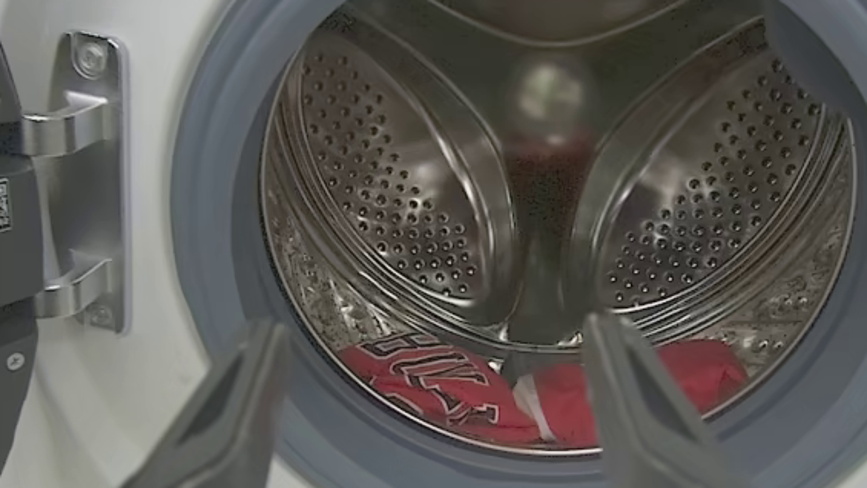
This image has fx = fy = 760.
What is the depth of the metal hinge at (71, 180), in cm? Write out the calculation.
Actual span ≈ 12.4 cm
Endpoints: (70, 32), (72, 316)
Apparent span = √((72 − 70)² + (316 − 32)²) = 284 px
Distance = focal length × actual span / apparent span = 760 × 12.4 / 284 = 33.2 cm
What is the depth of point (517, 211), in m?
0.730
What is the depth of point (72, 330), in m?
0.380
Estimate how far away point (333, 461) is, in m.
0.400
